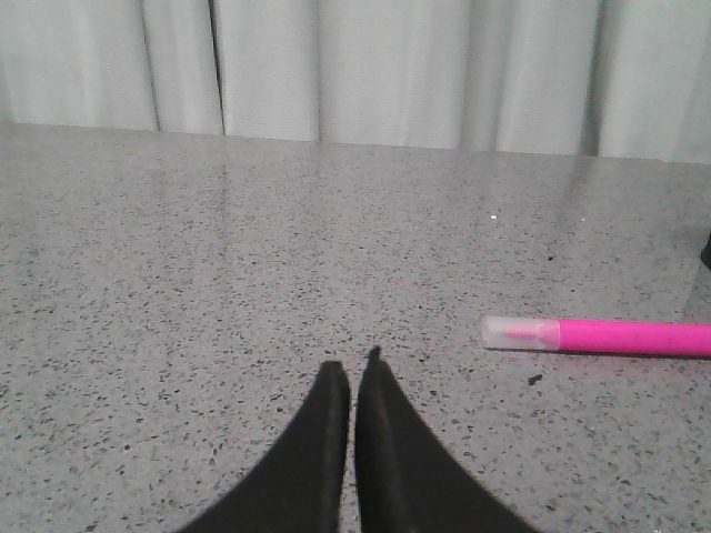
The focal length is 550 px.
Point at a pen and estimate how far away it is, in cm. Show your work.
Location: (507, 333)
Edge pixels: (595, 351), (596, 320)
Span in the image = sqrt((596 - 595)^2 + (351 - 320)^2) = 31 px
True span: about 1.5 cm
Distance = focal length * true span / span in the image = 550 * 1.5 / 31 = 26.6 cm
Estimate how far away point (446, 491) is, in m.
0.070
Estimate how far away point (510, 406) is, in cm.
23.3
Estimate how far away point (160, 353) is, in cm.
25.6
